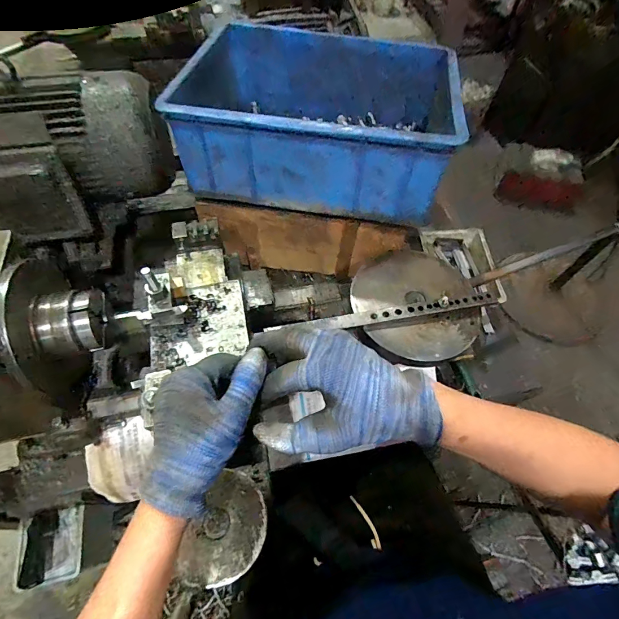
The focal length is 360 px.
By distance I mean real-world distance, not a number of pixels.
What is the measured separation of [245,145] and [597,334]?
1.807m

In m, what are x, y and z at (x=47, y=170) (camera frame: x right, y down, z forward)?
(-0.359, -0.190, 0.501)

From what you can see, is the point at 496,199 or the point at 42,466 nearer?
the point at 42,466

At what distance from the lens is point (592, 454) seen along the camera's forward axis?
0.298 meters

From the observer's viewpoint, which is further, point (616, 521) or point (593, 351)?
point (593, 351)

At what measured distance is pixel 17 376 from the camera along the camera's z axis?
0.345 m

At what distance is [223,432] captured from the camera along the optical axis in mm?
254

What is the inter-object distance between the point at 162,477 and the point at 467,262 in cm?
67.8

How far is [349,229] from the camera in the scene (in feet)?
1.983

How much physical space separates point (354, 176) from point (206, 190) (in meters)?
0.231

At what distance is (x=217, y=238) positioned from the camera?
1.868 ft

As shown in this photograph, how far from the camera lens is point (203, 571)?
34.2 centimetres

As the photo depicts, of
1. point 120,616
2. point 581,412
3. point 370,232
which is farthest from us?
point 581,412

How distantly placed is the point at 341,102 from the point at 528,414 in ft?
2.043

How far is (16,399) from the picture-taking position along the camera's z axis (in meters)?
0.365

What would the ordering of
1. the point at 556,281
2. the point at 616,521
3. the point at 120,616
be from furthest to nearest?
the point at 556,281 → the point at 616,521 → the point at 120,616

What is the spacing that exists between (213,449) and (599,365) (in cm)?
176.7

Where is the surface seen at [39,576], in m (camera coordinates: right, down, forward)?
(-0.367, 0.363, 0.496)

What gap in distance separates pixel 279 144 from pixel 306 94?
0.265 metres

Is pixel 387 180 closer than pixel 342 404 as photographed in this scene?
No

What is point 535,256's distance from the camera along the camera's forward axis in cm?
169.0

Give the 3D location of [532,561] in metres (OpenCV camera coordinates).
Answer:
(0.660, 0.743, 1.077)

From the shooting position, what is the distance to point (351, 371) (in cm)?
25.6
